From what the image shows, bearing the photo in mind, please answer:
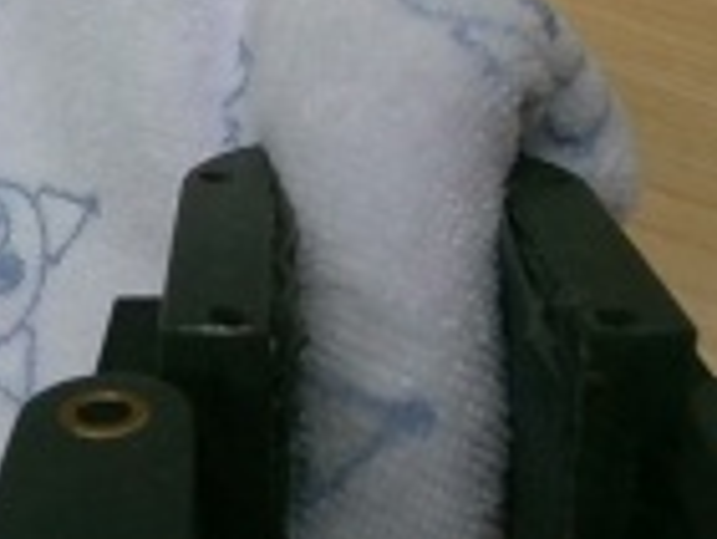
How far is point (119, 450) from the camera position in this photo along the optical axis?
0.066 m

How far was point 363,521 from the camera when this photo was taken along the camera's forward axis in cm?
8.6

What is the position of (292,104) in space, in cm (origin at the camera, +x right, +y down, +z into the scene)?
(-0.6, -1.5, 9.9)

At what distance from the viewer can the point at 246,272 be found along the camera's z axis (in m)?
0.081

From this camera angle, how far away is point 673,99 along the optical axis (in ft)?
0.650

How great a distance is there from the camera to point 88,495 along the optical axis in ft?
0.202

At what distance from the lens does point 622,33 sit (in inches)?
8.13

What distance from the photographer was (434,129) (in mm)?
91

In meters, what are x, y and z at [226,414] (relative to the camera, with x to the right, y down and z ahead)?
(-0.009, 0.010, 0.075)

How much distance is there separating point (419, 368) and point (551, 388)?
0.037 ft

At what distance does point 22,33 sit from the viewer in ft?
0.427

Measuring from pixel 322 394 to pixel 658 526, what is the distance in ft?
0.088

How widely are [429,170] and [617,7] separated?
134 mm

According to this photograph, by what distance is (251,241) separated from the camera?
86mm

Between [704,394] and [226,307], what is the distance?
32 millimetres

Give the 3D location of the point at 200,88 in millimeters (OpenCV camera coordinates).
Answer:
(-16, -19, 113)
